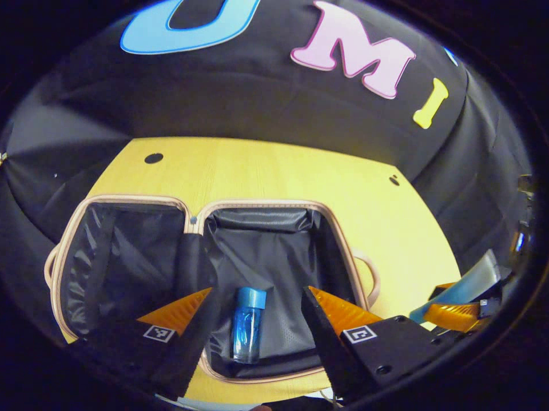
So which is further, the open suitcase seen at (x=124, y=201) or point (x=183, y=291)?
I think the open suitcase seen at (x=124, y=201).

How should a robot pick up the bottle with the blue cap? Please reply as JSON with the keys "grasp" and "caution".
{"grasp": "close the jaws gently around the sides of the bottle's body", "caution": "avoid squeezing too hard and keep the jaws from catching on the suitcase lining"}

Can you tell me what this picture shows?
A fisheye view from a gripper shows an open suitcase with a dark lining on a wooden table, with a blue-capped bottle inside it and large colourful letters on a black backdrop behind.

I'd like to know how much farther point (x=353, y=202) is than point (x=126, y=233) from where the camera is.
I'd say 248 mm.

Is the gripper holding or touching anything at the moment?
Nothing that I can see; its jaws are open.

